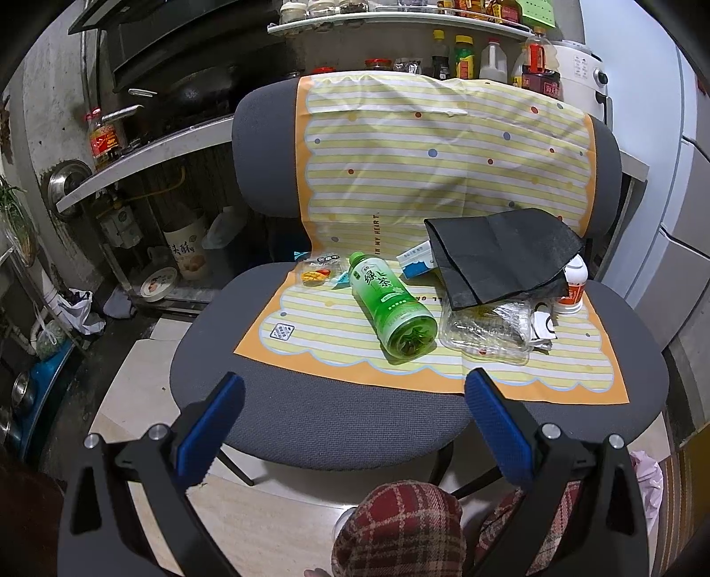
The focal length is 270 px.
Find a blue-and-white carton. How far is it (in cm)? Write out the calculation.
Location: (415, 260)
Opposite edges: (411, 248), (424, 273)
Apparent size = sqrt((424 - 411)^2 + (273 - 248)^2) = 28 px
Physical size: about 4.4 cm
Distance = focal length * physical size / apparent size = 270 * 4.4 / 28 = 42.4 cm
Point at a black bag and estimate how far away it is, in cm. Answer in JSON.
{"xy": [497, 258], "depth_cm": 34.3}
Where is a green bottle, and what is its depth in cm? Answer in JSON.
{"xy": [391, 306], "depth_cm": 31.0}
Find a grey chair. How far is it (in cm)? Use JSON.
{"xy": [337, 422], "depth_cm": 27.4}
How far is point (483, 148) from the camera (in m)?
0.357
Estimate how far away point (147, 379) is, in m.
0.828
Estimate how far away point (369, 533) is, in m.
0.211
